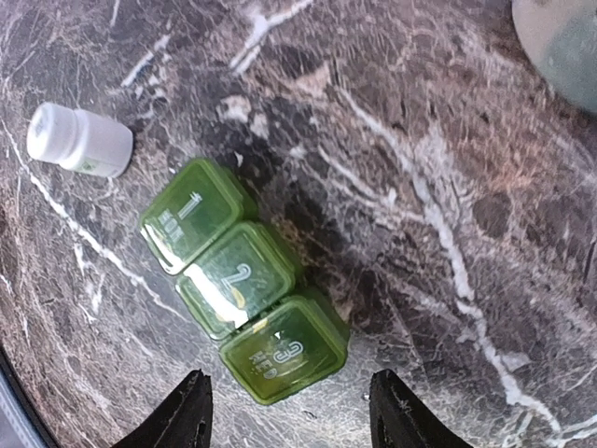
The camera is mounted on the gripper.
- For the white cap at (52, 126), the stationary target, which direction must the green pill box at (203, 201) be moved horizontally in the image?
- left
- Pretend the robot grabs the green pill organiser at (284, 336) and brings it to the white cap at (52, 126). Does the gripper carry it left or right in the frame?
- left
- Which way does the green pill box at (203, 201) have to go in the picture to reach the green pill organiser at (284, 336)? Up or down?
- down
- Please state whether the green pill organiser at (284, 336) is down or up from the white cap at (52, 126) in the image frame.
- down
